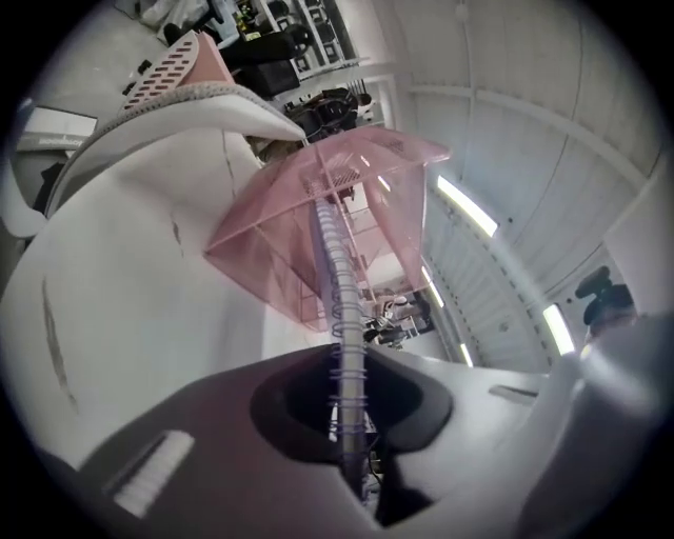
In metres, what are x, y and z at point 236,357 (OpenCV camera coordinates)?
(-0.119, 0.103, 0.149)

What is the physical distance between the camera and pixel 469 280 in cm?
269.9

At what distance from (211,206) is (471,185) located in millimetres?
2950

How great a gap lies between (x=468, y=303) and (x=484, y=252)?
150.7cm

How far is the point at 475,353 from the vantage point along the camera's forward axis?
108.42 inches

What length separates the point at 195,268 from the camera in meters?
0.134

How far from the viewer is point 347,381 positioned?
8.2cm

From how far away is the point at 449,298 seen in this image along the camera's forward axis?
3.586 metres

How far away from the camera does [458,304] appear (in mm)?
3343

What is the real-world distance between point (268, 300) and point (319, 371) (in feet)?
0.601

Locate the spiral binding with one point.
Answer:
(342, 317)

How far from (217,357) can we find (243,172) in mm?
328

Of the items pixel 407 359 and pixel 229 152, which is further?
pixel 229 152

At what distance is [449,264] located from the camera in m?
3.327

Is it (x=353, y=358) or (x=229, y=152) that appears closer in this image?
(x=353, y=358)

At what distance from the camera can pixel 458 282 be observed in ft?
10.280

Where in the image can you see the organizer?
(275, 226)

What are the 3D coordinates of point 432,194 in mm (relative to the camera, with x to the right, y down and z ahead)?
(1949, -1561, 2901)

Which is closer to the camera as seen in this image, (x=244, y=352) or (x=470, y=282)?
(x=244, y=352)
